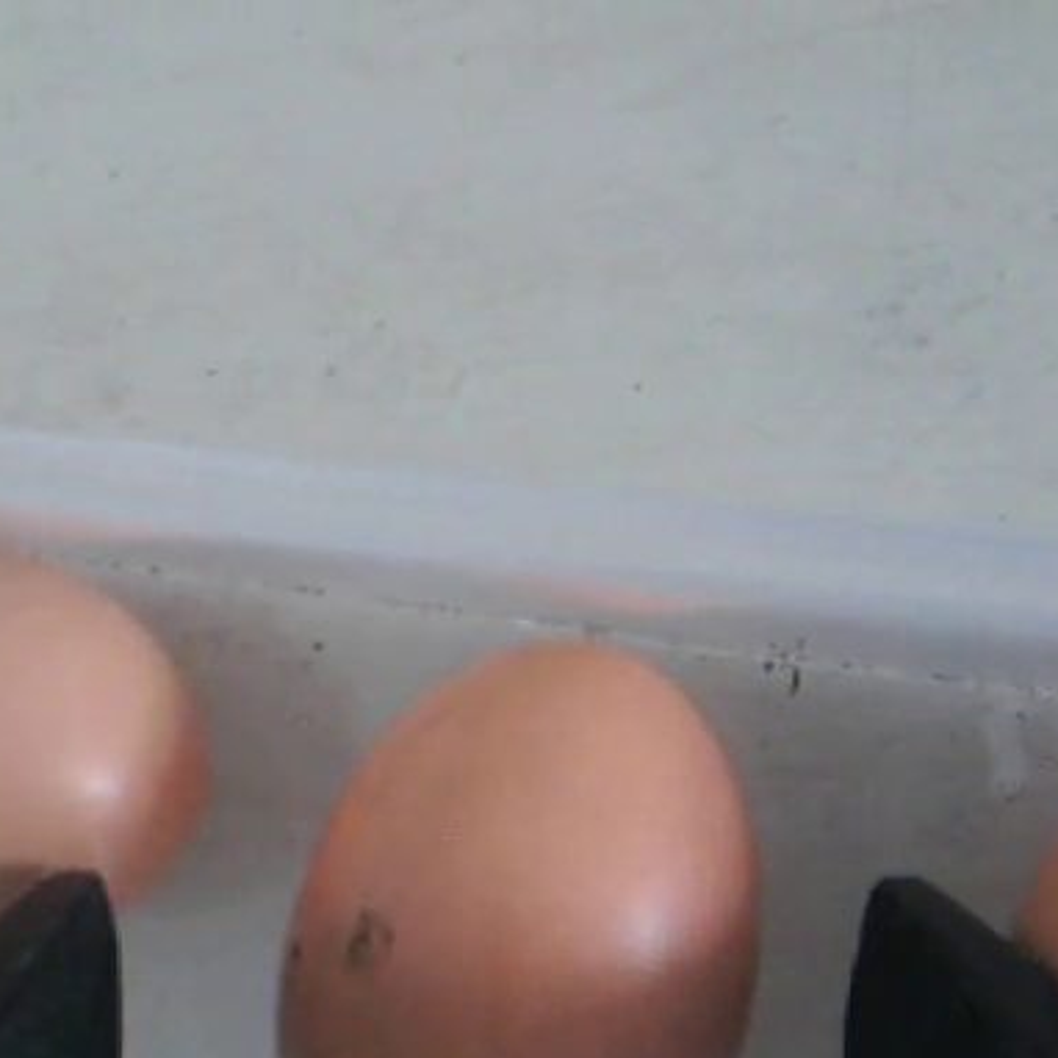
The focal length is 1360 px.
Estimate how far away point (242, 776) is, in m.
0.158
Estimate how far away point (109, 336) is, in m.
0.170
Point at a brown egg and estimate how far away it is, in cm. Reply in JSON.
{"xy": [516, 984], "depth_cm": 10.6}
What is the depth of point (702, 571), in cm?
14.6
